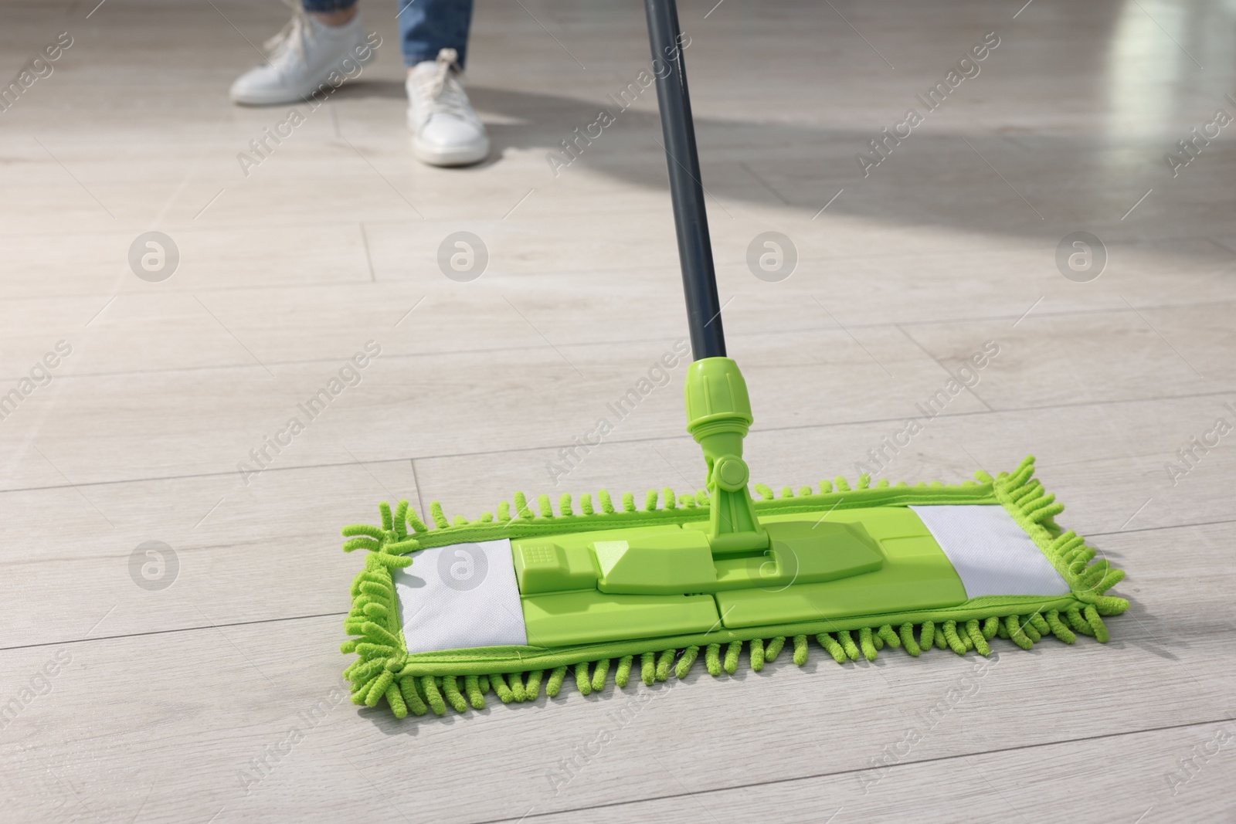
How far should the jaws open to grab the white sneaker seen at (306, 61)? Answer in a sentence.
The width across the white sneaker seen at (306, 61) works out to 118 millimetres.
Between the green mop pad seen at (701, 593) and the green plastic swivel joint seen at (724, 451), which object is physically bigger? Answer in a sentence.
Size-wise, of the green plastic swivel joint seen at (724, 451) and the green mop pad seen at (701, 593), the bigger one is the green mop pad.
Which sits further from the lens, the green plastic swivel joint seen at (724, 451) or the white sneaker seen at (306, 61)? Answer in a sentence.
In terms of distance to the camera, between the white sneaker seen at (306, 61) and the green plastic swivel joint seen at (724, 451) the larger belongs to the white sneaker.
how far away is the green mop pad seen at (701, 593) from the camera in this shot
Answer in a sentence.
Relative to the camera, the green mop pad seen at (701, 593) sits at a depth of 1046 millimetres.
